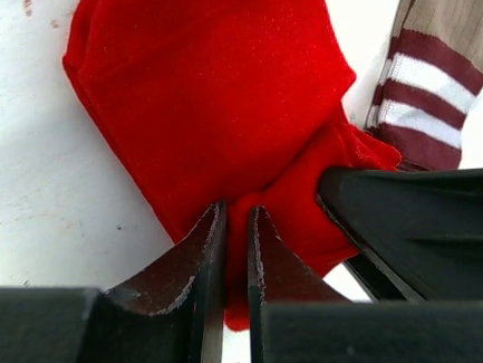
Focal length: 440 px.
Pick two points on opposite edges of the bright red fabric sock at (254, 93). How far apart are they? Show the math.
Physical size ≈ 7.9 cm
Edge pixels: (115, 152), (342, 57)
Size in the image = √((342 − 115)² + (152 − 57)²) = 246 px
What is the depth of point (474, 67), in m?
0.210
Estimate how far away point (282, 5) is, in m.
0.131
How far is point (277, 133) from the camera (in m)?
0.142
